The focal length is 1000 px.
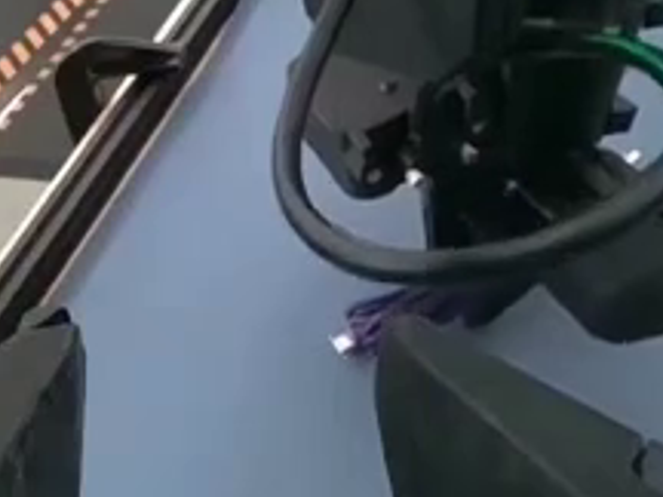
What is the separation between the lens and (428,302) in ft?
1.417

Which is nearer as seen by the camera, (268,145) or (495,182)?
(495,182)

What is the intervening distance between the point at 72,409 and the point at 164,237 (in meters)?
0.407

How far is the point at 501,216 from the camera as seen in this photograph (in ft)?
1.097

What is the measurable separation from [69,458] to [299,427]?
31.0 centimetres

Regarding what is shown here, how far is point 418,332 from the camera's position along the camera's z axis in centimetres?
10.4

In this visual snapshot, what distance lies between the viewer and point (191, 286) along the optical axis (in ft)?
1.517

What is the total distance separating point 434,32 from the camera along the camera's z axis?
0.862ft

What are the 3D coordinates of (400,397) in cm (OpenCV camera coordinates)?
(0.6, 1.4, 10.1)

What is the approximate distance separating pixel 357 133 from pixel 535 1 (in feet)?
0.208

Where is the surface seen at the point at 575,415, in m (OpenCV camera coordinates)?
(0.019, 0.013, 0.085)

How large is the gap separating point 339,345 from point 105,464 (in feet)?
0.351

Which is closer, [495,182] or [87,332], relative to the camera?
[495,182]

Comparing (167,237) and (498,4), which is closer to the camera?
(498,4)

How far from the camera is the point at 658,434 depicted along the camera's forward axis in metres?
0.377

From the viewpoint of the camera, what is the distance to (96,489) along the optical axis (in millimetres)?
389

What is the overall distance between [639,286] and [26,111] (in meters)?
2.014

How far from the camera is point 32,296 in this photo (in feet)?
1.542

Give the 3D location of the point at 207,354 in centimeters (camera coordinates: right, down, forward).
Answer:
(-5.5, 4.6, 43.1)

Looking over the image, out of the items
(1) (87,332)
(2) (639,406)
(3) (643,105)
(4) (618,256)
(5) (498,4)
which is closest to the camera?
(5) (498,4)

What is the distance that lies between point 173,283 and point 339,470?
0.431 feet

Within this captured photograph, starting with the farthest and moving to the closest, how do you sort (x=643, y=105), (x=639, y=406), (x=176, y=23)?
(x=176, y=23), (x=643, y=105), (x=639, y=406)

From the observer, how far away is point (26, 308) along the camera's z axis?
1.536ft
